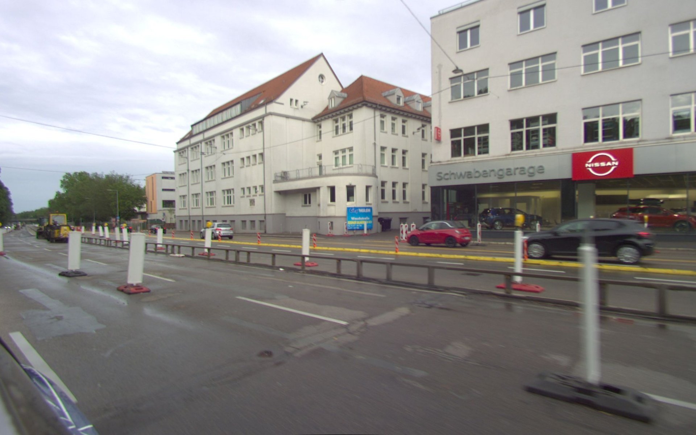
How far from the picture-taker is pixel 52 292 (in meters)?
7.74

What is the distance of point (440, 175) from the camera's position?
27775mm

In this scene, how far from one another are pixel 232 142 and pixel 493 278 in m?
44.6

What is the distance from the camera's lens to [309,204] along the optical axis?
1569 inches

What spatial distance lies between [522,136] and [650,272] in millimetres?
16839

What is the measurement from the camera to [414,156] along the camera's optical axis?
4367 cm

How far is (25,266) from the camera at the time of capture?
12802 millimetres

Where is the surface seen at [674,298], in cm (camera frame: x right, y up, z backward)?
(606, -146, -661)

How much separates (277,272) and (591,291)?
7.67m

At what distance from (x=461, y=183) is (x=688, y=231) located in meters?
16.8

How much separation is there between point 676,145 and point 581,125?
469cm

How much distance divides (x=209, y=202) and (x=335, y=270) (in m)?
47.9

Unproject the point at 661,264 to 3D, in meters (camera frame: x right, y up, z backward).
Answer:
(9.21, -1.35, -10.47)

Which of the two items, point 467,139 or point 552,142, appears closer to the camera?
point 552,142

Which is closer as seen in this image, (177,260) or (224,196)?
(177,260)

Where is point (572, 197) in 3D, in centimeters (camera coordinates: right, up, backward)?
(1444, 118, -2276)

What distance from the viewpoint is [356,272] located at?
943 cm

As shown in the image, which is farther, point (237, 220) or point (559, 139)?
point (237, 220)

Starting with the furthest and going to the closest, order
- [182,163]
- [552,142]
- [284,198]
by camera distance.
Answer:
[182,163]
[284,198]
[552,142]

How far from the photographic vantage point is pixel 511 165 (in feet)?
81.1

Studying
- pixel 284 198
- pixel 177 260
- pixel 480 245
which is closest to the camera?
pixel 177 260

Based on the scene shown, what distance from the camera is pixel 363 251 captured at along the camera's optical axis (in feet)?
53.5

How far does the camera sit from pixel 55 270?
450 inches
